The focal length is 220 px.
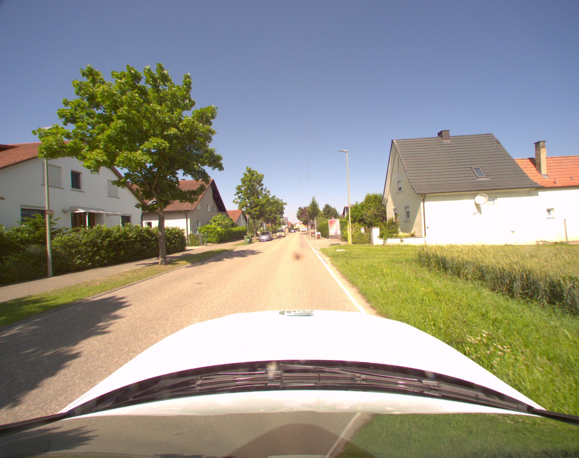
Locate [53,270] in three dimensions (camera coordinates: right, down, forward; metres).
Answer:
(-10.11, 1.77, 9.13)

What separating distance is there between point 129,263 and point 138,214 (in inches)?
409

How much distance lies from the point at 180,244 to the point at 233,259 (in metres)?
9.66

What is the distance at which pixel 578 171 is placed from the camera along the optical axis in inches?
710

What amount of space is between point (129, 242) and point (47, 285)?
6068 millimetres

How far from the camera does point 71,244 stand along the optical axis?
398 inches

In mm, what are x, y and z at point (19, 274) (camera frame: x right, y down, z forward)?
(-10549, 1776, 8333)

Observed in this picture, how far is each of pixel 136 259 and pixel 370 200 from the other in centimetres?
2731

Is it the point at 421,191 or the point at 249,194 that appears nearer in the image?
the point at 421,191

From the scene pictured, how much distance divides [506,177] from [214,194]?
1438 inches

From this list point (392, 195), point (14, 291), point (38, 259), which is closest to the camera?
point (14, 291)

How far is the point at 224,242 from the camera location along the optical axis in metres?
31.2

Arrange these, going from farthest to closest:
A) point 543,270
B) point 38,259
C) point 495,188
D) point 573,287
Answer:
point 495,188, point 38,259, point 543,270, point 573,287

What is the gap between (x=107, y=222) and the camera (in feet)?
56.6

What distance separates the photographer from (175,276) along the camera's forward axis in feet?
26.3

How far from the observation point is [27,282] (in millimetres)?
8038

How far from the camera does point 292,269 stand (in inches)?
328

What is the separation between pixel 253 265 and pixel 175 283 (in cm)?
310

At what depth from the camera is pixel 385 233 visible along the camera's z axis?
1838 centimetres

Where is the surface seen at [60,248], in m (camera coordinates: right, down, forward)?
(-10.65, 0.93, 9.89)

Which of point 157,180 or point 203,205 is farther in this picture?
point 203,205

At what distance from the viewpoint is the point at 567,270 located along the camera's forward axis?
3.90m
